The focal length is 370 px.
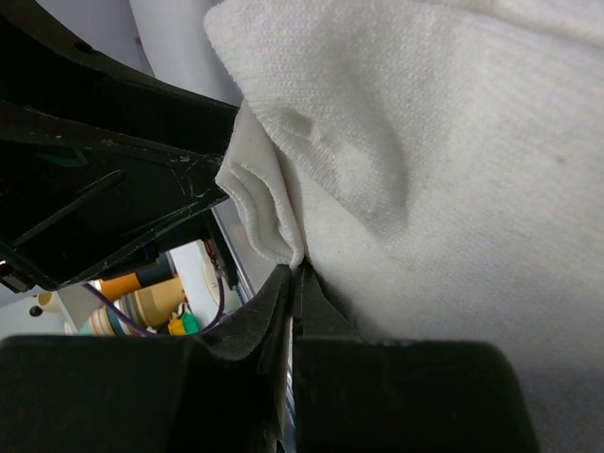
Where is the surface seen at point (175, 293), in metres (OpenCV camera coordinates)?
(-0.777, 0.395, 2.133)

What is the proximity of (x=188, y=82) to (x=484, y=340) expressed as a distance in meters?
0.277

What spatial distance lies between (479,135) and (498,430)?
38 millimetres

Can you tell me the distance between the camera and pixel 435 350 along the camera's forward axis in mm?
33

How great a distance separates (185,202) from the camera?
0.412ft

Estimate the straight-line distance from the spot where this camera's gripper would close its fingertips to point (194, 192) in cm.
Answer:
5.1

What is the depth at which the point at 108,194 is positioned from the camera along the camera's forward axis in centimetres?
12.6

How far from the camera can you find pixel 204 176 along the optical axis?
11.9 centimetres

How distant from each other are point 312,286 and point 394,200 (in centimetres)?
5.0

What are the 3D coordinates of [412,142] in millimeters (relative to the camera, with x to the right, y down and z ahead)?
(17, -14, 62)

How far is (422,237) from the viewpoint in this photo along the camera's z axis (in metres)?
0.070

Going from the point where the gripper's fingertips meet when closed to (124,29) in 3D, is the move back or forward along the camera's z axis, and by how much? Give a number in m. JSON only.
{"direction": "forward", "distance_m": 0.372}

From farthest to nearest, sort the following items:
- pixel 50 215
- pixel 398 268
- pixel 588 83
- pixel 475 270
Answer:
pixel 50 215 → pixel 398 268 → pixel 475 270 → pixel 588 83

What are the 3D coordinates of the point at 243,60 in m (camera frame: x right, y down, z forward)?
(-0.011, -0.028, 0.062)

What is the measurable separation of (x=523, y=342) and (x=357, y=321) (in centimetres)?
6.1

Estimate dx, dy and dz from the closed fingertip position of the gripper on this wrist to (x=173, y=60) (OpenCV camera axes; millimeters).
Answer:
(-111, -157, 163)

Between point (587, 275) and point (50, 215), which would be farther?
point (50, 215)

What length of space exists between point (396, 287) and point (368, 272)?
0.036 ft

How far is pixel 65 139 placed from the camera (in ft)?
0.365

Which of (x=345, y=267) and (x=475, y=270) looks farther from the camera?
(x=345, y=267)

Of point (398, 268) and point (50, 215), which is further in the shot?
point (50, 215)

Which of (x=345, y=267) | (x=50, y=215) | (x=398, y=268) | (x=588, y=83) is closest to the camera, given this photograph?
(x=588, y=83)

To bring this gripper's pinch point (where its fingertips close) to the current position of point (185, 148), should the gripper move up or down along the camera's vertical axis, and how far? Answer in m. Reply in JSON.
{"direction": "up", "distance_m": 0.050}

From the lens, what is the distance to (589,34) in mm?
37

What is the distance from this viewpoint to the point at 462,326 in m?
0.071

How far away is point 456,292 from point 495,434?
0.137 ft

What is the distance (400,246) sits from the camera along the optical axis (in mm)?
77
